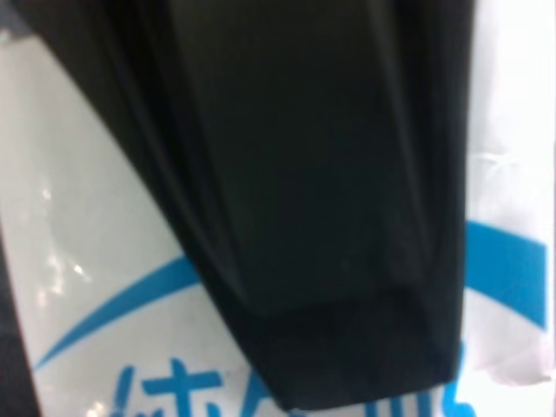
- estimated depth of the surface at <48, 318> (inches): 13.2
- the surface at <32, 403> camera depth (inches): 12.8
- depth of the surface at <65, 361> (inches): 13.1
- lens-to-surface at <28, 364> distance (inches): 13.1
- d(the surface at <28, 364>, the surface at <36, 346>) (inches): 0.5
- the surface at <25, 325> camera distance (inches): 13.2
